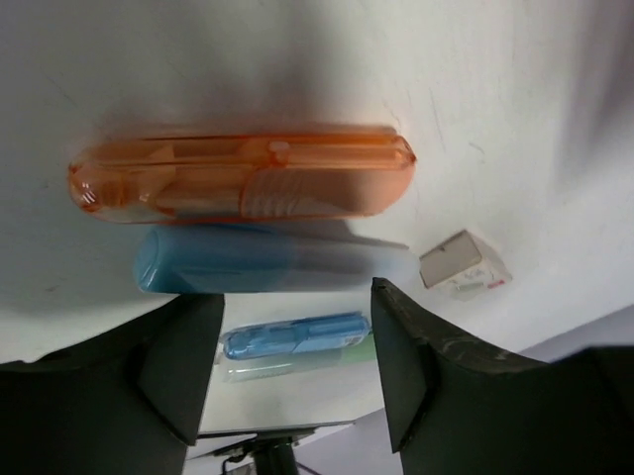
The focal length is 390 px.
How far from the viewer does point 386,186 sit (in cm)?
10.9

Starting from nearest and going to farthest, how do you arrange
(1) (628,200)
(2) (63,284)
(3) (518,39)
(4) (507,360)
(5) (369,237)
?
(4) (507,360) → (3) (518,39) → (2) (63,284) → (5) (369,237) → (1) (628,200)

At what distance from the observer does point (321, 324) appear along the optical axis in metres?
0.212

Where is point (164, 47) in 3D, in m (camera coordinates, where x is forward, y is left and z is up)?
(0.071, 0.026, 0.035)

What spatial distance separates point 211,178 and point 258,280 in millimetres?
44

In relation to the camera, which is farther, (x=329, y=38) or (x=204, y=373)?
(x=204, y=373)

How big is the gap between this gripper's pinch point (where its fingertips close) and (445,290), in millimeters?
88

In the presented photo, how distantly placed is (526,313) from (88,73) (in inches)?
17.22

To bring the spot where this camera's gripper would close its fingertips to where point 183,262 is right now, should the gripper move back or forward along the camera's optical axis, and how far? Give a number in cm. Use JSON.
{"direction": "back", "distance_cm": 4.6}

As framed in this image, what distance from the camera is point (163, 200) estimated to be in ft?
0.289

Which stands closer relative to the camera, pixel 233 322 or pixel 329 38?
pixel 329 38

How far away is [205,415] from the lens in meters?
0.335

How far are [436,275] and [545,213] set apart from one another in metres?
0.065

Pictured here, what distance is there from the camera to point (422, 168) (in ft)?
0.419

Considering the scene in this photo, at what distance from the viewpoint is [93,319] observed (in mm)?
143

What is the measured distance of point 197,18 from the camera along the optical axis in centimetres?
6.8

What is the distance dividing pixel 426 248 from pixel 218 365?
0.134 m

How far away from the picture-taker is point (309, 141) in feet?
0.314

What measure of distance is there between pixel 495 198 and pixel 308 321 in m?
0.110

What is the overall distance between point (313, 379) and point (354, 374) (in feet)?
0.195

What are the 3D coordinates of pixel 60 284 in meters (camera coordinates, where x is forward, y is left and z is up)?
(0.120, 0.077, -0.013)

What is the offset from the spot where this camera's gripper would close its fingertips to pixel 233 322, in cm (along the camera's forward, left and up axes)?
(3.7, 3.1, -2.2)

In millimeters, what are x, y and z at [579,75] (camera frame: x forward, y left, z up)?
(113, -79, 49)

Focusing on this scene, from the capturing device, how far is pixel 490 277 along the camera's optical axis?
0.197 m

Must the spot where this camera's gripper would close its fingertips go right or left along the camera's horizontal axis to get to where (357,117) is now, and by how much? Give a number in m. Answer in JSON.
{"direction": "right", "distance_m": 0.018}

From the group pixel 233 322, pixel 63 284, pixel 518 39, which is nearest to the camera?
pixel 518 39

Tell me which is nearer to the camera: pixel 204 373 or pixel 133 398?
pixel 133 398
